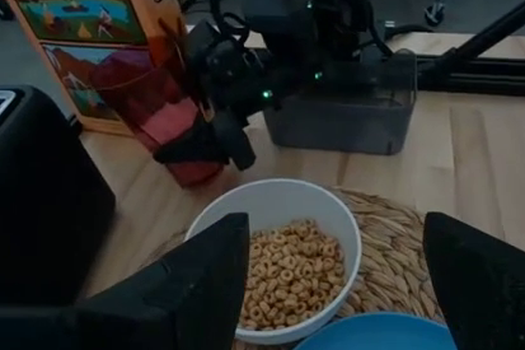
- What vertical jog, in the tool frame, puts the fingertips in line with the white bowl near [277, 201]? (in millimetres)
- 120 millimetres down
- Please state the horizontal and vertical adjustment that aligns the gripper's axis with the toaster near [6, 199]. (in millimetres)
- 247 millimetres left, 80 millimetres down
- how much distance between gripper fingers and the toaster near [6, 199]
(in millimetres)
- 324 millimetres
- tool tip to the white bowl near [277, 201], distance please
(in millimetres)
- 302 millimetres
